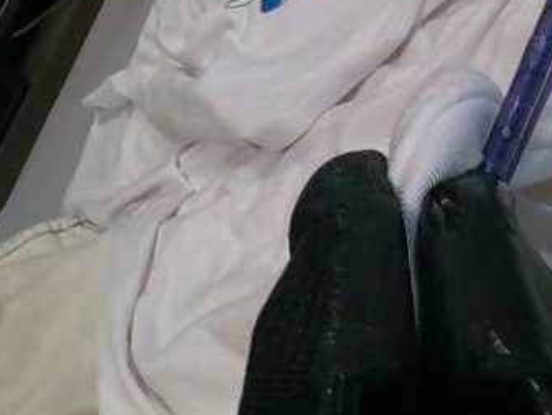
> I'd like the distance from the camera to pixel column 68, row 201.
53.5 centimetres.
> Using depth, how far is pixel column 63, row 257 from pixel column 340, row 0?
20.3 centimetres.
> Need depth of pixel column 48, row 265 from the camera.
38.1 centimetres.
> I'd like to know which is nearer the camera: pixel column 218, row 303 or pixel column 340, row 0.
Pixel column 218, row 303.
